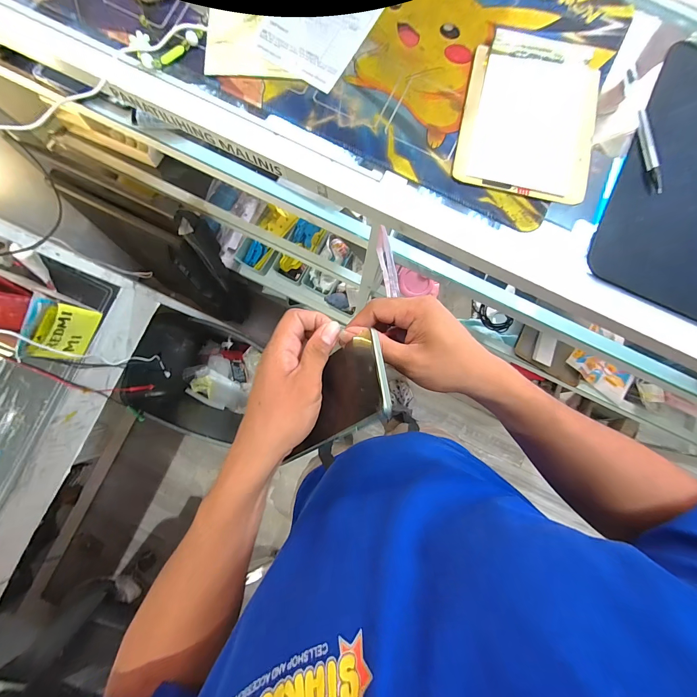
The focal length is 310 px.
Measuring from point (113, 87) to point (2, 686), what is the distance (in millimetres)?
1042

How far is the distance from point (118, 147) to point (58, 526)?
1.332 metres

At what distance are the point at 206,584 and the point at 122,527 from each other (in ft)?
4.877

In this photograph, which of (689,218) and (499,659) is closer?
(499,659)

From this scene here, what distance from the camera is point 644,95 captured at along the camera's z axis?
1.116 feet

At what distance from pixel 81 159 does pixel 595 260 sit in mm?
1182

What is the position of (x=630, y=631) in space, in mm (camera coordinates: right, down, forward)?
(131, 131, 145)

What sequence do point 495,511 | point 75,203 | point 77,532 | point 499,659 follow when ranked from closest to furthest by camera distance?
1. point 499,659
2. point 495,511
3. point 75,203
4. point 77,532

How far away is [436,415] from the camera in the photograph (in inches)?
51.97

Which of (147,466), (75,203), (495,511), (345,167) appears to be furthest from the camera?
(147,466)

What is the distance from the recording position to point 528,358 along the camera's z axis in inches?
30.29

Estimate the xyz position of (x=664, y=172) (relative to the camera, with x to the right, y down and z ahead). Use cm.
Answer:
(33.1, -18.4, 32.7)

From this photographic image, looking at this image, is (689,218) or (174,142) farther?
(174,142)

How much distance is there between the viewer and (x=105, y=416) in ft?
3.735

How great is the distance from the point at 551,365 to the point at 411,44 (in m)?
0.713

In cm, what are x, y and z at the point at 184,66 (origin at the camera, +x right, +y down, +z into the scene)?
(-17.5, -30.1, 33.3)

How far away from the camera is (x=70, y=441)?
637 millimetres

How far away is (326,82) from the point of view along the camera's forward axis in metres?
0.334

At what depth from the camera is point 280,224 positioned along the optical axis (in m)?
1.014

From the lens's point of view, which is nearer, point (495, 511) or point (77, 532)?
point (495, 511)

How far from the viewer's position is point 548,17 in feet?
1.147

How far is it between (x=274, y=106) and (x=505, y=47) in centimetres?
25.6

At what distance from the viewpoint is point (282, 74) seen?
0.335 metres
